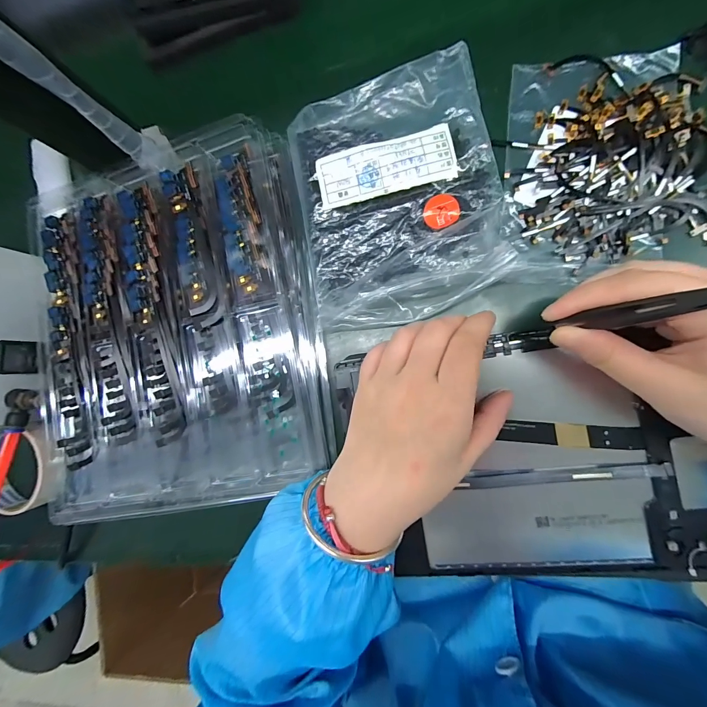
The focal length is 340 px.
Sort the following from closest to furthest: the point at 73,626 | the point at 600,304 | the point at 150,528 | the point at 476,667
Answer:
the point at 600,304 → the point at 476,667 → the point at 150,528 → the point at 73,626

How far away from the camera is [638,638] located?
28.0 centimetres

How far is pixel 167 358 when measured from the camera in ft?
0.825

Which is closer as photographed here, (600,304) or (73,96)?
(600,304)

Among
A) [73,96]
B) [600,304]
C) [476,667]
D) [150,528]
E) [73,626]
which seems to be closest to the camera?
[600,304]

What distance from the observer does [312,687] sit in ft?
0.765

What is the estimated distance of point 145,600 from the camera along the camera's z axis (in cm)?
55.8

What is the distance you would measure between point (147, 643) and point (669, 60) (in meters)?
0.913

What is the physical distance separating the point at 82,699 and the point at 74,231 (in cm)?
182.4

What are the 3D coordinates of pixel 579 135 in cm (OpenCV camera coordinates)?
(15.1, -14.6, 22.4)

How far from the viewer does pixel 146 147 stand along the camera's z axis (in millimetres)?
270

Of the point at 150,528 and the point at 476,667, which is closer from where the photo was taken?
the point at 476,667

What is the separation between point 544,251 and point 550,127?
0.085m

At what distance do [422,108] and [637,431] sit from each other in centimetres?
26.4

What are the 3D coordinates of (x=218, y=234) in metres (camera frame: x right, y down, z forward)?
(-0.103, -0.091, 0.256)

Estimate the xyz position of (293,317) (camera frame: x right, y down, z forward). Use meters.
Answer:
(-0.043, -0.026, 0.239)

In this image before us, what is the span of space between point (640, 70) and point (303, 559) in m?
0.372

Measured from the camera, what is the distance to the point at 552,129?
0.754ft

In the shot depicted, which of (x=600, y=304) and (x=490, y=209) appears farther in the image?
(x=490, y=209)

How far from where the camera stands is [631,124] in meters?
0.216

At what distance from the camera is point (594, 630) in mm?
281

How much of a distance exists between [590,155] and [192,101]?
33.5cm

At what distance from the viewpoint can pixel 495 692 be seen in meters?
0.238
